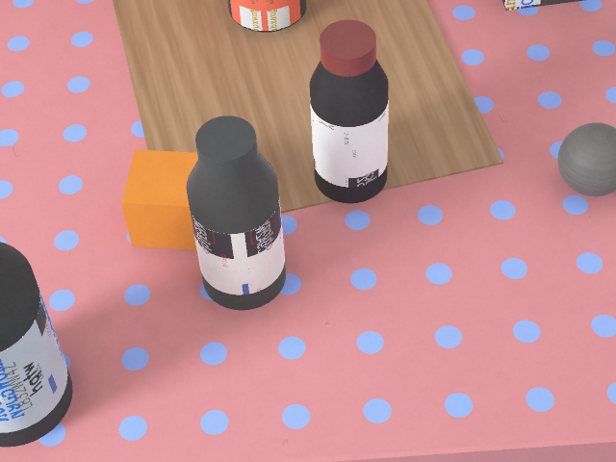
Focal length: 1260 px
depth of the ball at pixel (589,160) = 70.7 cm
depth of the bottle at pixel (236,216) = 63.4 cm
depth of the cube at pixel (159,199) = 69.6 cm
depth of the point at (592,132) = 71.2 cm
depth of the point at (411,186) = 74.8 cm
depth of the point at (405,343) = 68.1 cm
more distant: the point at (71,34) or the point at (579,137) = the point at (71,34)
